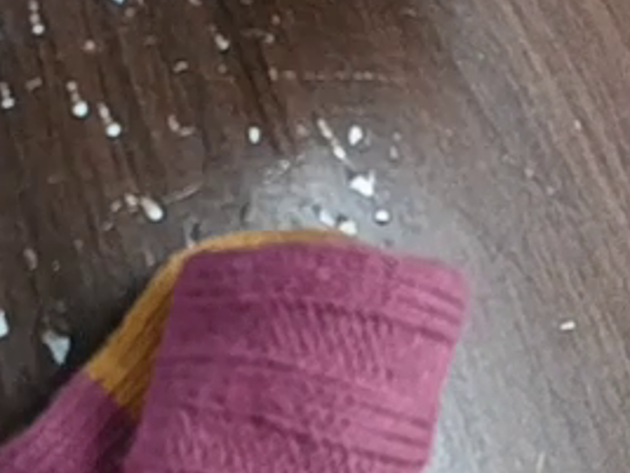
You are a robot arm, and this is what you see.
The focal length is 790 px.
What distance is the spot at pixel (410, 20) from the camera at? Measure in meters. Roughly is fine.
Around 0.15 m.
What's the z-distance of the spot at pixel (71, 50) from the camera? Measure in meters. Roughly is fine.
About 0.12 m from the camera.
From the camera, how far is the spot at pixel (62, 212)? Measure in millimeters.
About 111 mm.
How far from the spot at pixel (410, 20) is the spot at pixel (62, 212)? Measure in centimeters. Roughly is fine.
Straight line: 8 cm.
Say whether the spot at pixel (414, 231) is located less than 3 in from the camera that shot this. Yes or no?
No
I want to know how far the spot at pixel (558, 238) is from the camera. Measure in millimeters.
It's roughly 142 mm from the lens.
